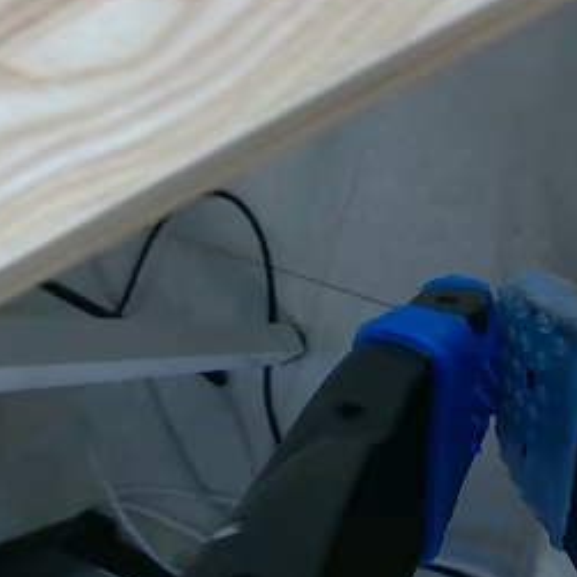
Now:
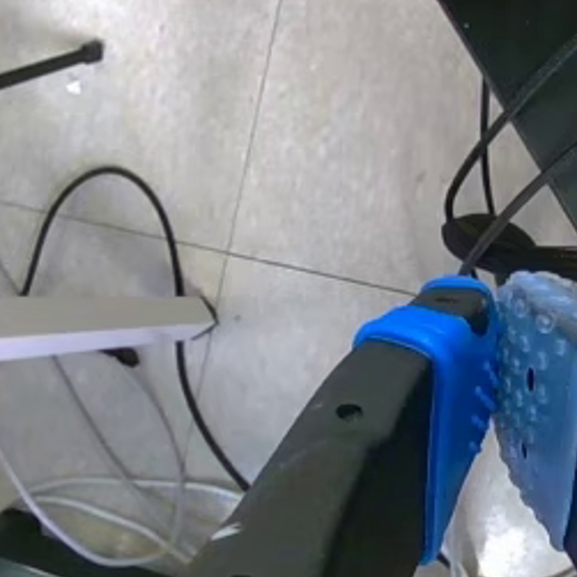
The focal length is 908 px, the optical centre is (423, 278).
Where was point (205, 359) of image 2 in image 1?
[291, 384]
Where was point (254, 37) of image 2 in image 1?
hidden
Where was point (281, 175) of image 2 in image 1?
[382, 214]
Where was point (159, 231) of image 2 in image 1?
[258, 256]
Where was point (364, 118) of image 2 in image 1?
[468, 165]
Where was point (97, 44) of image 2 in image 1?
hidden
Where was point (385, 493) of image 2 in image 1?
on the gripper
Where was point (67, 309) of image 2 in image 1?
[181, 333]
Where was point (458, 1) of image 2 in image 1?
out of view
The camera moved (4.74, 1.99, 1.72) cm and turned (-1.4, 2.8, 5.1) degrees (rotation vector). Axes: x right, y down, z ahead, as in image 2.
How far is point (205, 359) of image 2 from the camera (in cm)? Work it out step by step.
In image 1: (291, 384)
Lens distortion: small
With the camera's turn undone = (291, 384) rotated by (1.4, -2.8, -5.1) degrees = (255, 376)
Parallax in x = 255 − 205 = 50 px
Pixels from centre = 255 − 423 = -168 px
Depth = (focal length × move right − pixels from centre × move ahead) ÷ parallax = (908 × 4.74 − (-168) × 1.72) ÷ 50 = (4303.92 − (-288.96)) ÷ 50 = 4592.88 ÷ 50 = 91.9 cm
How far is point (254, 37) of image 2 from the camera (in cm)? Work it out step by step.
In image 1: hidden, so can't triangulate
Depth by eye ≈ 89.4 cm
